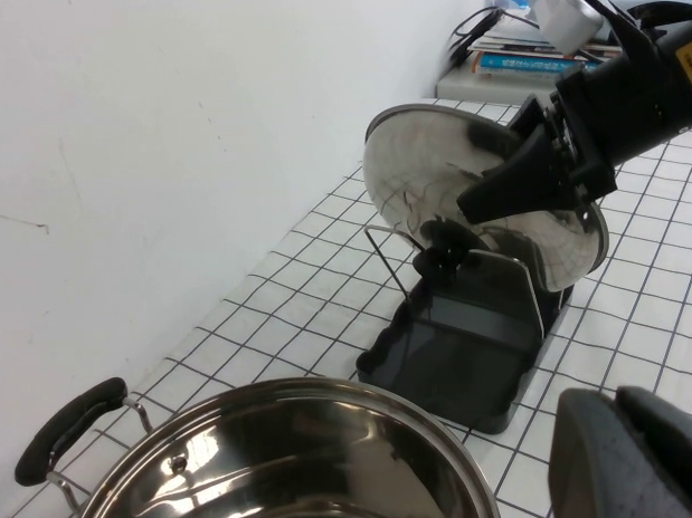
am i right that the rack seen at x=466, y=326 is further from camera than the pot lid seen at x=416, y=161 yes
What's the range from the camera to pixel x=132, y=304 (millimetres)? 588 millimetres
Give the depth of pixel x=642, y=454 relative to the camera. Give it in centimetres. 8.7 centimetres
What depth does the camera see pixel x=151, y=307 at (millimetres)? 609 millimetres
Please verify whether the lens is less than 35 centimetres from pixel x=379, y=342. no
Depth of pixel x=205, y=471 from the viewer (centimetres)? 43.6 centimetres
